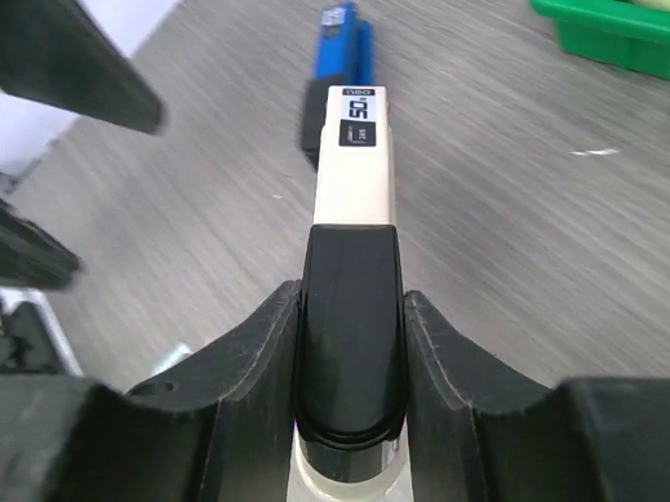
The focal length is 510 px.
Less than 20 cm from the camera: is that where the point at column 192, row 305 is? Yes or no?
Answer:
No
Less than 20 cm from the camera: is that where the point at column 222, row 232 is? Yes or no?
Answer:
No
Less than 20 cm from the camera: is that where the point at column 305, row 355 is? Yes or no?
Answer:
Yes
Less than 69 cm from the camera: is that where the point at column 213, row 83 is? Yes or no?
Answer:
Yes
